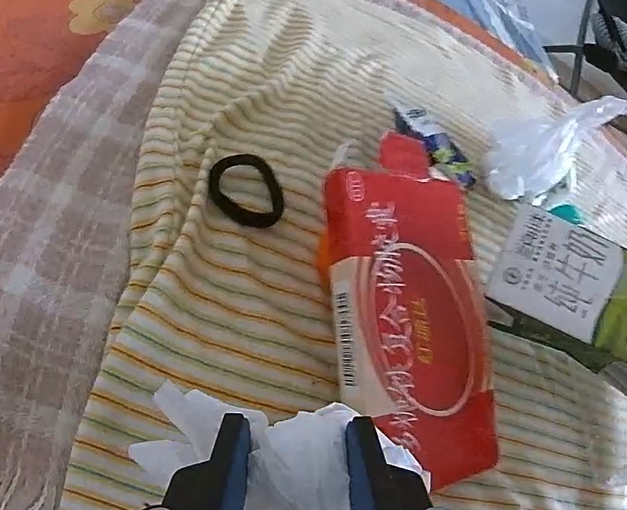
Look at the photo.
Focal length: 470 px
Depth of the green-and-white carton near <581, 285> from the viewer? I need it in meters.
0.218 m.
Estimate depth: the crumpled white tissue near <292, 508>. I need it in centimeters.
11.2 cm.
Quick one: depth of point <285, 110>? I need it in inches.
10.8 in.
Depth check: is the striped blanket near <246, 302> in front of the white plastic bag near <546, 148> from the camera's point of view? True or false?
True.
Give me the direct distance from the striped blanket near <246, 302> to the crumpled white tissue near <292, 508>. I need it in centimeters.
10.5 cm.
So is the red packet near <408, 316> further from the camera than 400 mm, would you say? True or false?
False.
